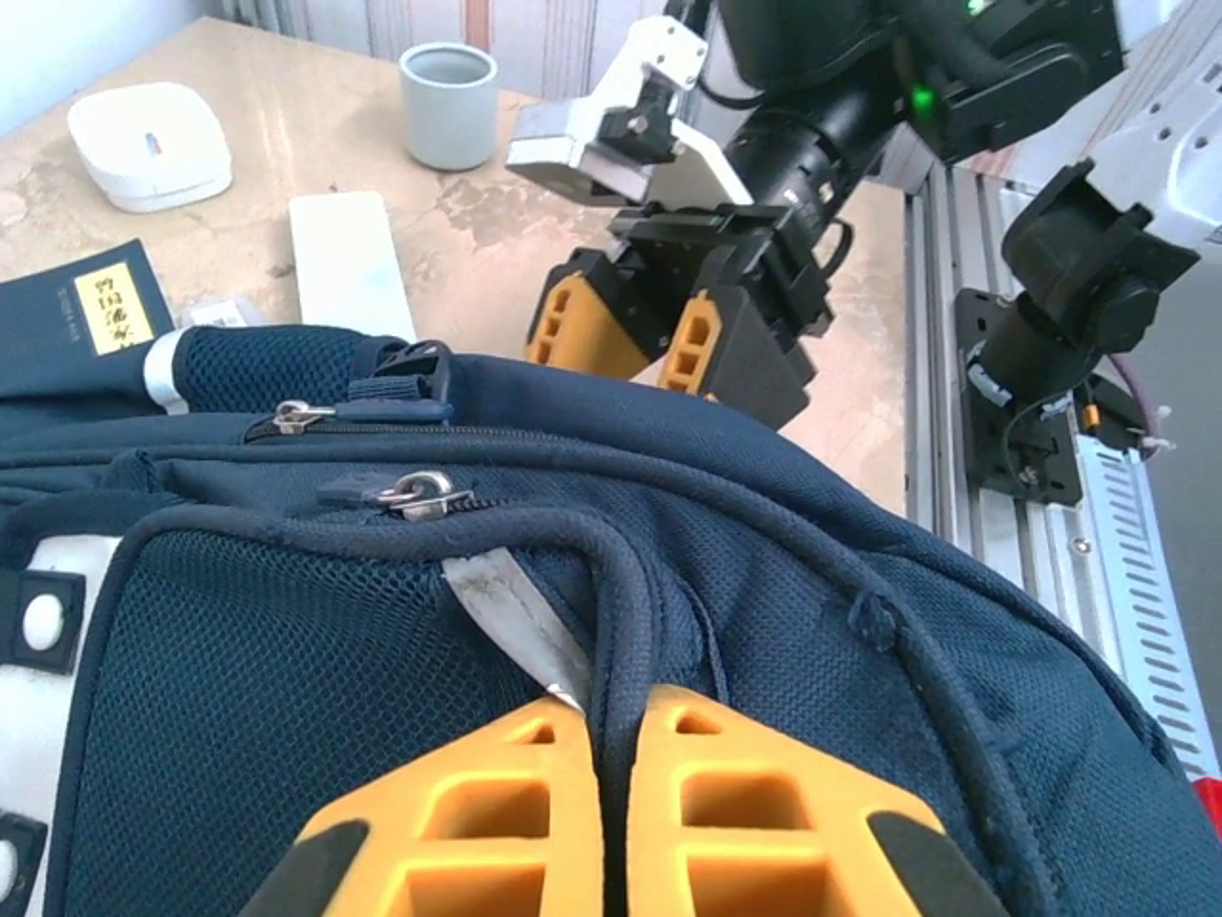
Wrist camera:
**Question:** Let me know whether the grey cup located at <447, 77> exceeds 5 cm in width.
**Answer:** Yes.

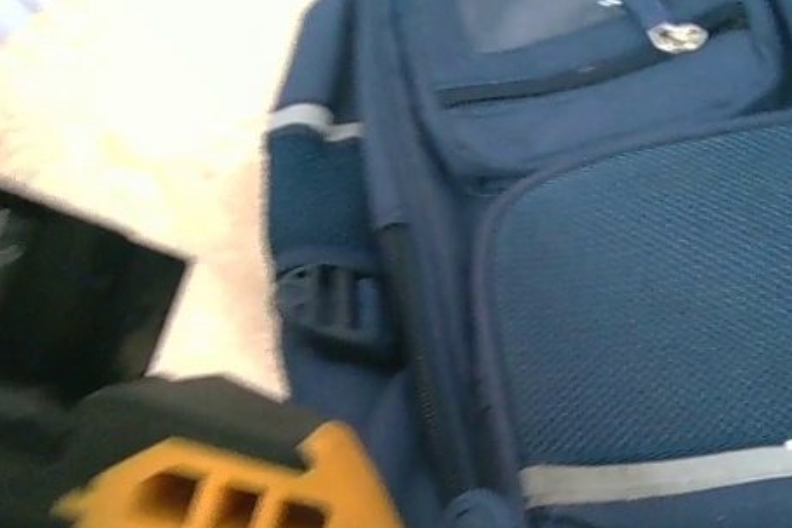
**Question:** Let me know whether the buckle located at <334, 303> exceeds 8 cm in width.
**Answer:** No.

